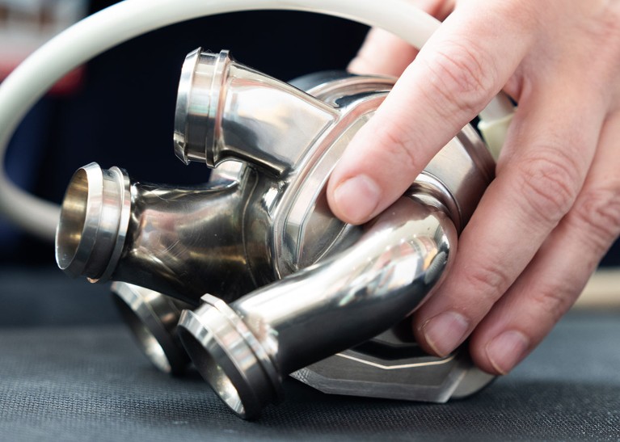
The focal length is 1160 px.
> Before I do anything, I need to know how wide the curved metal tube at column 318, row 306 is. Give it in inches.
Roughly 0.9 inches.
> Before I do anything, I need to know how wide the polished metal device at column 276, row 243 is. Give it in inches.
Roughly 3.8 inches.
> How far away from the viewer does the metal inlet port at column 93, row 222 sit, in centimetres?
32.0 centimetres, roughly.
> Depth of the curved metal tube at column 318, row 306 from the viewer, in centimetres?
I'd say 30.6 centimetres.
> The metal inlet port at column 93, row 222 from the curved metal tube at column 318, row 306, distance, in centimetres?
About 6.7 centimetres, straight-line.
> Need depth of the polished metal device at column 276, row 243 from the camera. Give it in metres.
0.328 metres or so.
